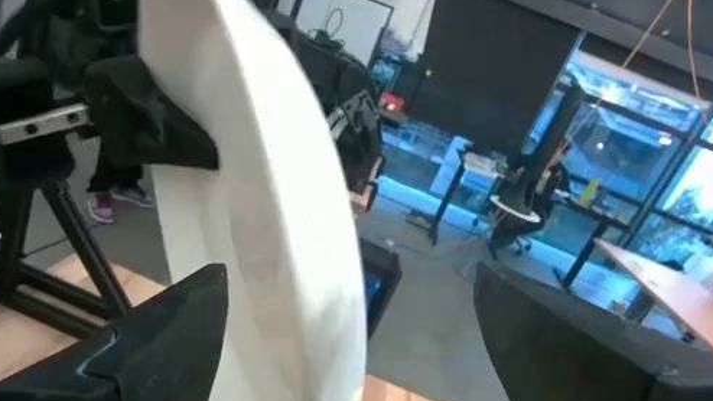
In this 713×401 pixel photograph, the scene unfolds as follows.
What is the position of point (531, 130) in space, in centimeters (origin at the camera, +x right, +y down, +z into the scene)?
(153.2, -61.4, 424.7)

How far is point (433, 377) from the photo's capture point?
239.8 cm

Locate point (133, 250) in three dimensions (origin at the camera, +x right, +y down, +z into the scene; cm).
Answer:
(-120.9, 27.0, 246.3)

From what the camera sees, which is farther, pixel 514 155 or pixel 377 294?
pixel 514 155

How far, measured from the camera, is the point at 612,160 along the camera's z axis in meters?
4.135

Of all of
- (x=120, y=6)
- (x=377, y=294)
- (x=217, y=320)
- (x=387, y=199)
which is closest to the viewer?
(x=217, y=320)

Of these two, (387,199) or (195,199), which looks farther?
(387,199)

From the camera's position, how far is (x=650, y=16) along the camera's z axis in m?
4.021

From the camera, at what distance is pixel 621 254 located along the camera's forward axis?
128.73 inches

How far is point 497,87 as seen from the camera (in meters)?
4.228

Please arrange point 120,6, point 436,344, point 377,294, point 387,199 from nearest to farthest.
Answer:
point 120,6, point 377,294, point 436,344, point 387,199

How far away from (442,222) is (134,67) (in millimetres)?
4261

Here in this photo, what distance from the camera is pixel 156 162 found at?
0.806 ft

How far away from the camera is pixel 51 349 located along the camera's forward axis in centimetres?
57.5

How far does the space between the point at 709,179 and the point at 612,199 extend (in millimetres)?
731

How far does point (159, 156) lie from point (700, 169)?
188.98 inches

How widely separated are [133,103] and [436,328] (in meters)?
2.838

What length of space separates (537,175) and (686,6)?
6.136 feet

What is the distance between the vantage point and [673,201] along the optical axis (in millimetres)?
4107

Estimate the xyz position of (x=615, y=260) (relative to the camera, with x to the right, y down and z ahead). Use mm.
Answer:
(1663, 387, 3135)

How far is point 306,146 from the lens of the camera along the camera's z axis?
0.112 metres

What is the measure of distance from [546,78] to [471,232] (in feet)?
4.864
